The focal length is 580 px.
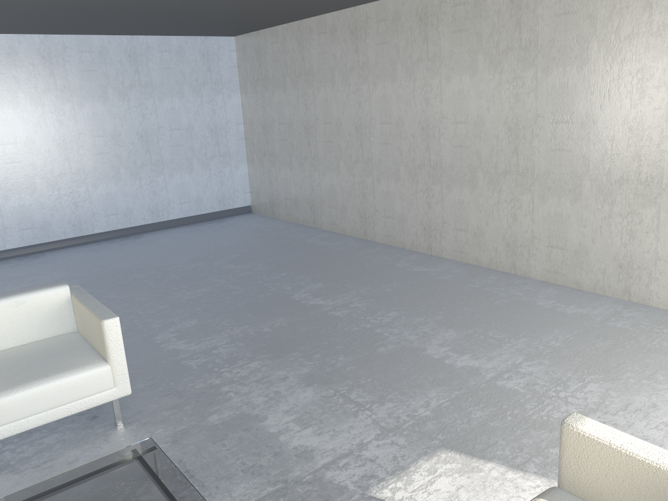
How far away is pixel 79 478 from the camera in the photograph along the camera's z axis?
2325 millimetres

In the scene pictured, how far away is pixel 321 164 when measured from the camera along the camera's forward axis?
7053 mm

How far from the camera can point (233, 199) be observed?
8.47m

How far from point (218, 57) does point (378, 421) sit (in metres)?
6.41

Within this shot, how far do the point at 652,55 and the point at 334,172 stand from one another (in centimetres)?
370

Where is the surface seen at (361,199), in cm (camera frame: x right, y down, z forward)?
(31, -58, 658)

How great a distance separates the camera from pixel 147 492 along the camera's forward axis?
221 centimetres

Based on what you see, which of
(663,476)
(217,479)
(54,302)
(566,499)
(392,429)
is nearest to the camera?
(663,476)

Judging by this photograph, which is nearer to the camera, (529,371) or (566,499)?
(566,499)

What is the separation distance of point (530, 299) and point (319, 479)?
259 centimetres

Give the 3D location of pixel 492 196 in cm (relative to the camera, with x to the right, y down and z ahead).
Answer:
(140, -48, 513)

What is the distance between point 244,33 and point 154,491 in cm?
678

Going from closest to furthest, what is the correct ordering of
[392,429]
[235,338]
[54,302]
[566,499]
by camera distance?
[566,499]
[392,429]
[54,302]
[235,338]

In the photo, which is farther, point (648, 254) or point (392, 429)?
point (648, 254)

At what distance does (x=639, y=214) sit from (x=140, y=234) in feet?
19.4

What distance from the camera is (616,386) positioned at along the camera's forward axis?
3133mm

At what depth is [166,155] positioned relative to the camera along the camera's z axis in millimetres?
7754

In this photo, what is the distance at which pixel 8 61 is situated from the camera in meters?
6.47

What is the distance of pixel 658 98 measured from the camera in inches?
153

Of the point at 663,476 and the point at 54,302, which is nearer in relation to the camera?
the point at 663,476

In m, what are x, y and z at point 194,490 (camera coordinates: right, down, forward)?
(-0.53, 0.92, 2.21)

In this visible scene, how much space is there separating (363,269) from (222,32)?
4029mm

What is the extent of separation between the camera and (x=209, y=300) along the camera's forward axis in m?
4.92
